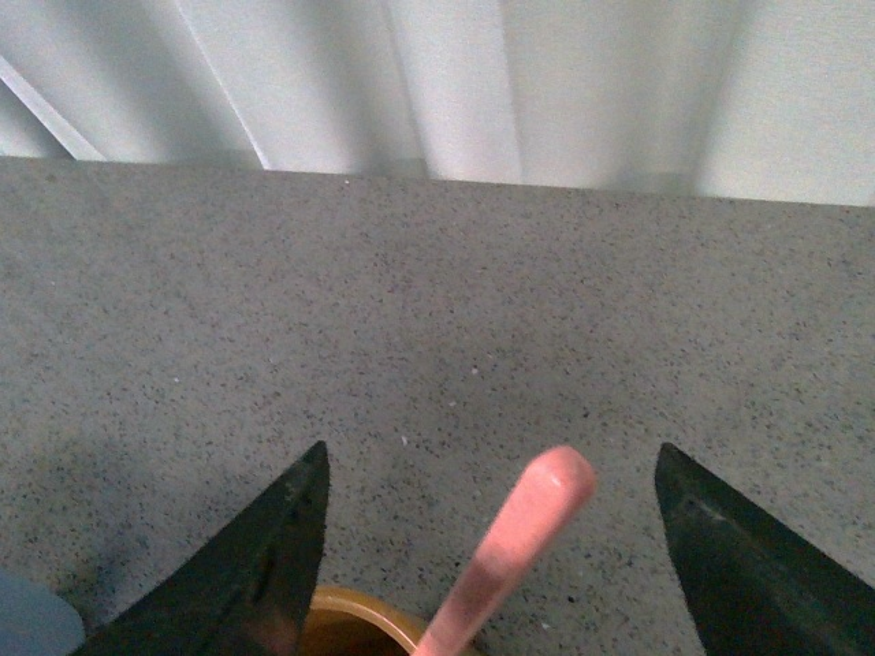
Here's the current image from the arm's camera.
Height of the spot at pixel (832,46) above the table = 10 cm
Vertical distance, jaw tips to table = 18 cm
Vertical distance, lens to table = 27 cm
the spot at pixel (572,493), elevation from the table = 21 cm
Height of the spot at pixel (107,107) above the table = 5 cm
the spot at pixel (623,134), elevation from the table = 4 cm
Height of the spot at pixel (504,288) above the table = 0 cm
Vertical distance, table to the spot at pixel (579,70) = 9 cm
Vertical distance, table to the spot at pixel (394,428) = 0 cm
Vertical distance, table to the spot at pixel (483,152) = 3 cm
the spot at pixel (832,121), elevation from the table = 6 cm
